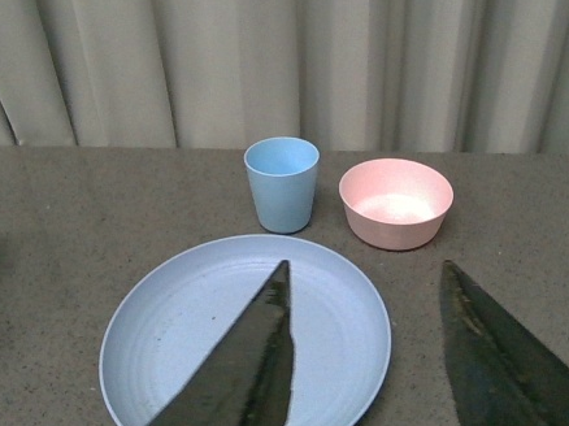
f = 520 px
Tell me the sideways distance I'd have to cover to line up with the blue plate located at <177, 333>. Report lengths in metres. Digits only. Use signs: + is right.
-0.123
in my own camera frame should I move up or down so I'm pointing straight at the blue plate located at <177, 333>
down
Project the fingertip-to-blue plate located at <177, 333> vector onto the approach axis: how long is it? Report lengths in metres. Digits only.
0.228
